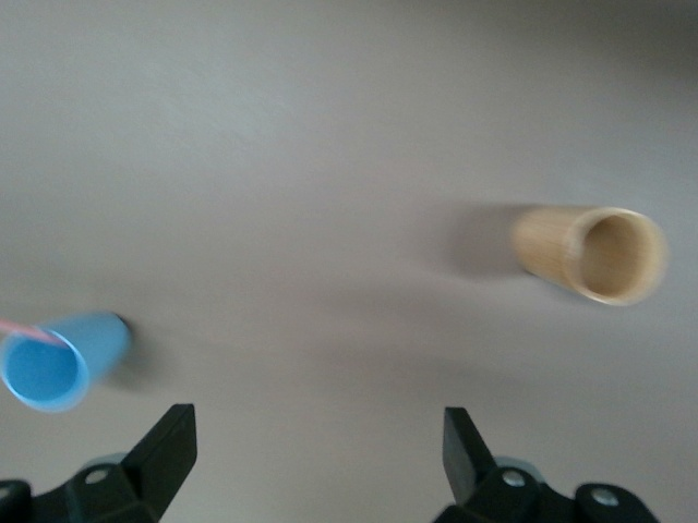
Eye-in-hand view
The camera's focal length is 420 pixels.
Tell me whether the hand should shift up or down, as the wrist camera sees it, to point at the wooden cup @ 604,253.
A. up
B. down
A
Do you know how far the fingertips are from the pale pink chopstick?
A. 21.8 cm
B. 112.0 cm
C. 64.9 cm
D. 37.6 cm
D
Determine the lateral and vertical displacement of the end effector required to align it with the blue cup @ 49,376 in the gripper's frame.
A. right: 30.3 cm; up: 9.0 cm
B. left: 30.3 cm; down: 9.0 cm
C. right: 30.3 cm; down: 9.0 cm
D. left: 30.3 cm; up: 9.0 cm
B
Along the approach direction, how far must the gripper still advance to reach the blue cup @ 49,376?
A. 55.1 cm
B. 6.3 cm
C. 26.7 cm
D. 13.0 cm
C
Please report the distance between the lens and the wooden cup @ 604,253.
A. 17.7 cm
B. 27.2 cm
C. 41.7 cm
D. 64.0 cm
C
